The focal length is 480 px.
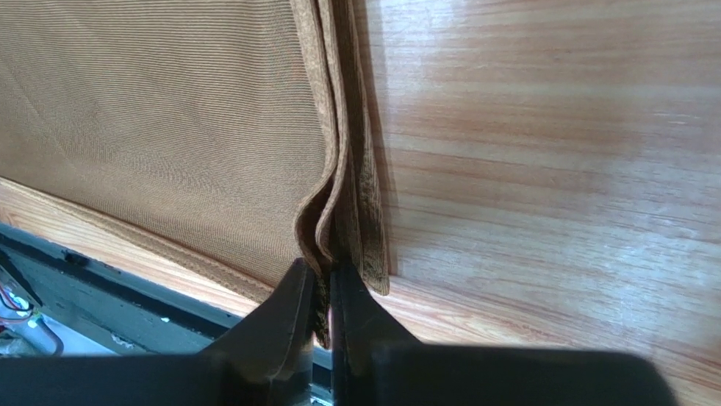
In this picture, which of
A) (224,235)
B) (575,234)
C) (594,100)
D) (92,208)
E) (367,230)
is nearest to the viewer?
(594,100)

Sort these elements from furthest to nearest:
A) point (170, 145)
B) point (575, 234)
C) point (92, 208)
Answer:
point (92, 208) → point (170, 145) → point (575, 234)

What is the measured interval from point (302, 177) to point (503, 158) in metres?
0.056

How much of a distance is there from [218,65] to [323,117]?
32 millimetres

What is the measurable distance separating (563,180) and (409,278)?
5.9cm

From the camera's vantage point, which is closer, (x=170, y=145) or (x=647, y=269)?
(x=647, y=269)

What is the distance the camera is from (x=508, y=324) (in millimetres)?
136

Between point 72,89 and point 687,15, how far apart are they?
17.1 cm

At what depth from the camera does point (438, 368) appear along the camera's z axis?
34 millimetres

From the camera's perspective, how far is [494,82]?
0.089 m

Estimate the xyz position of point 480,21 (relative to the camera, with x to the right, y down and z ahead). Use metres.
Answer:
(0.020, -0.031, 0.083)

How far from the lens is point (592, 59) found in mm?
80

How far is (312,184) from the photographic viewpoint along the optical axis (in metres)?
0.132

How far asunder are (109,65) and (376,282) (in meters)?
0.106

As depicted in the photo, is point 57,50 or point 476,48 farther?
point 57,50

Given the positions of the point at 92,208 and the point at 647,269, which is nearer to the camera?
the point at 647,269

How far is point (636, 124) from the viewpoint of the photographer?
0.274 feet

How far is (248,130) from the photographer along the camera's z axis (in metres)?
0.130

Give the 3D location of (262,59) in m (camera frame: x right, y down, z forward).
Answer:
(-0.023, -0.034, 0.110)

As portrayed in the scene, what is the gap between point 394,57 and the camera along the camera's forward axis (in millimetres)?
94

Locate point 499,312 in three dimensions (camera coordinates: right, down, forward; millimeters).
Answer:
(38, 31, 134)

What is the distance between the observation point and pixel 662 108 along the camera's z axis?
3.15 inches

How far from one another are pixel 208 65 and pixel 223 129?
2.1 centimetres
